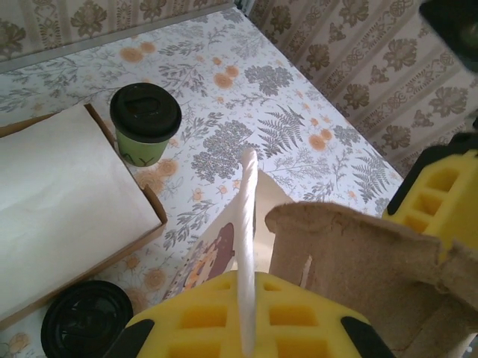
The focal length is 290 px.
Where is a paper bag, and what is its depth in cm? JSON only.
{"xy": [377, 268], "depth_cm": 9.9}
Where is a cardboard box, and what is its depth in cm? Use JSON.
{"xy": [9, 130], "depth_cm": 36.0}
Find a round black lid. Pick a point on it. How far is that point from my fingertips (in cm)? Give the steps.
Where the fingertips would meet: pixel (247, 285), depth ≈ 9.4 cm
Round black lid: pixel (145, 112), depth ≈ 36.2 cm
Forward = object depth - fingertip depth = 36.2 - 9.4 = 26.8 cm
Right of the fingertips ≈ -12.2 cm
Down from the fingertips ≈ -11.8 cm
Total distance = √(forward² + right² + down²) = √(26.8² + (-12.2)² + (-11.8)²) = 31.7 cm
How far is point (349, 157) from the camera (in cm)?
64.9
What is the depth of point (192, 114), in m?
0.54
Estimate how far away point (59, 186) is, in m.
0.36
